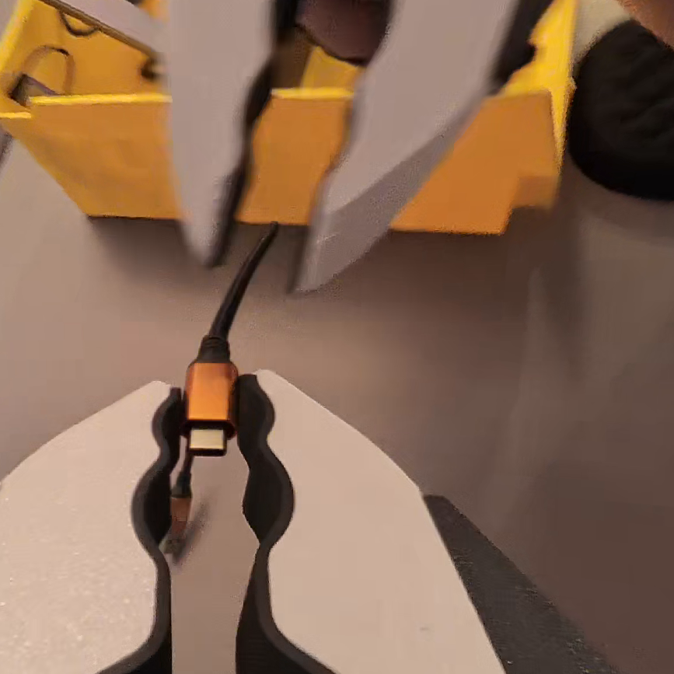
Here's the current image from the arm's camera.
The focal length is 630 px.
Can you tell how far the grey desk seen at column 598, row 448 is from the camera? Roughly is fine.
12 inches
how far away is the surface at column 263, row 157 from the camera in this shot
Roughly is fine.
13 inches
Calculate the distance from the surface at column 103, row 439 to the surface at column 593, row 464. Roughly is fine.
10 inches
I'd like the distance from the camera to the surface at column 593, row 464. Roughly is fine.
12 inches
